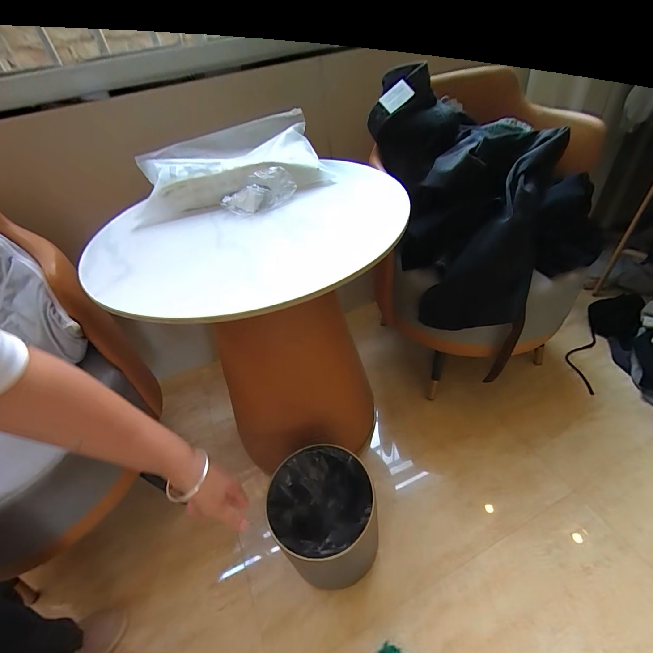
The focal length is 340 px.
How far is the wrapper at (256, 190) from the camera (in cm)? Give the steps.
Endpoints: (223, 208), (291, 175)
True span: about 14.3 cm
Apparent span = sqrt((291 - 223)^2 + (208 - 175)^2) = 76 px
Depth = focal length * true span / apparent span = 340 * 14.3 / 76 = 64.0 cm
